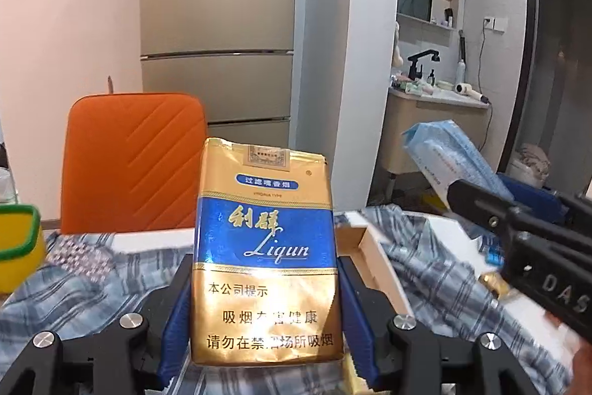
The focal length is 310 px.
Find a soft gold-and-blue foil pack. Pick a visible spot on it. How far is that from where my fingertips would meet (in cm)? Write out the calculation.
Where the fingertips would meet: at (263, 262), depth ≈ 13.1 cm
Soft gold-and-blue foil pack: at (264, 254), depth ≈ 10.6 cm
Forward = object depth - fingertip depth = 10.6 - 13.1 = -2.5 cm
Right of the fingertips ≈ 0.0 cm
Down from the fingertips ≈ -1.0 cm
Straight-line distance = √(forward² + right² + down²) = √((-2.5)² + 0.0² + (-1.0)²) = 2.7 cm
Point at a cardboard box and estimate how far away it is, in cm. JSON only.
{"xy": [356, 242], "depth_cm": 43.9}
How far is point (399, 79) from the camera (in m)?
1.290
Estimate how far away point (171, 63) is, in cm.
91.6
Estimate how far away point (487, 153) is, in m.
1.640
